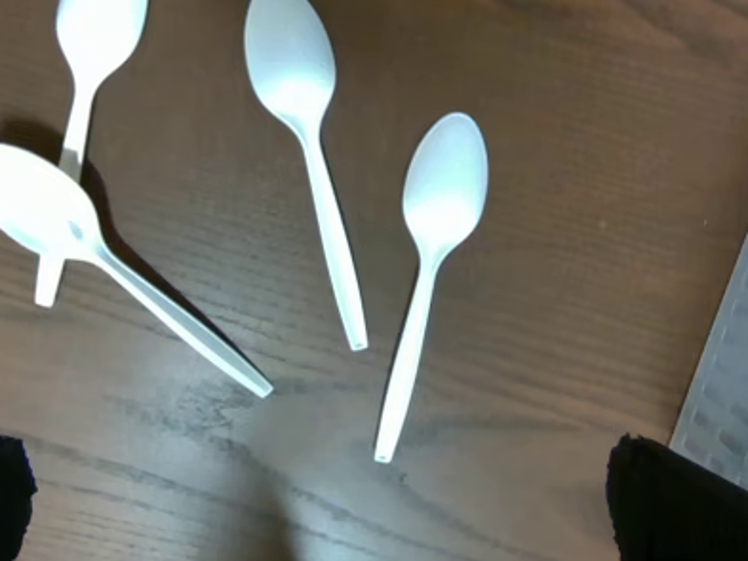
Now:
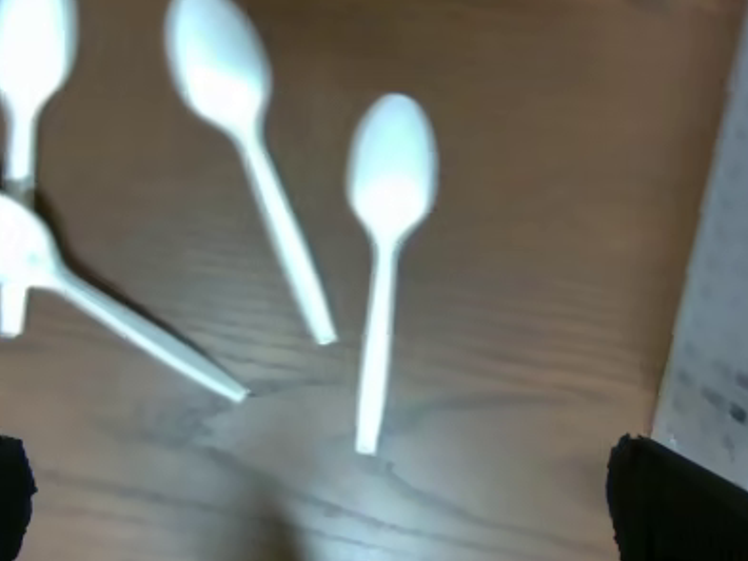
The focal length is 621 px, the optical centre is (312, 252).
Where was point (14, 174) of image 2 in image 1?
[71, 144]
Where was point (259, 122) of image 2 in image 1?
[319, 123]
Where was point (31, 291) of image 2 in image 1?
[67, 264]
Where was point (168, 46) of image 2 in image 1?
[245, 38]
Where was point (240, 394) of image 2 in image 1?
[266, 391]
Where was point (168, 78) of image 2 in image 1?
[234, 68]
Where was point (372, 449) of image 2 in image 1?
[388, 459]
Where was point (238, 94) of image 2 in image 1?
[304, 93]
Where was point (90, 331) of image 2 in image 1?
[122, 311]
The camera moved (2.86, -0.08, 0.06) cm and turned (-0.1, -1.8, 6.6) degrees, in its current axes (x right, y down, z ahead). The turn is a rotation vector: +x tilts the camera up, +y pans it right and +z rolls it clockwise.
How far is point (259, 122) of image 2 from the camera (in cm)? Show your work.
Same point in image 1: (319, 123)
Lens distortion: small
Without the rotation = (319, 123) rotated by (0.1, 1.8, -6.6) degrees = (324, 121)
Disparity in x = 324 − 259 = 65 px
Pixels from centre = 324 − 312 = 12 px
Depth = (focal length × move right − pixels from centre × move ahead) / disparity = (621 × 2.86 − 12 × 0.06) / 65 = (1776.06 − 0.72) / 65 = 1775.34 / 65 = 27.3 cm
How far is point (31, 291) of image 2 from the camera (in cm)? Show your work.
Same point in image 1: (67, 264)
Lens distortion: small
Without the rotation = (67, 264) rotated by (0.1, 1.8, -6.6) degrees = (92, 289)
Disparity in x = 92 − 31 = 61 px
Pixels from centre = 92 − 312 = -220 px
Depth = (focal length × move right − pixels from centre × move ahead) / disparity = (621 × 2.86 − (-220) × 0.06) / 61 = (1776.06 − (-13.2)) / 61 = 1789.26 / 61 = 29.3 cm
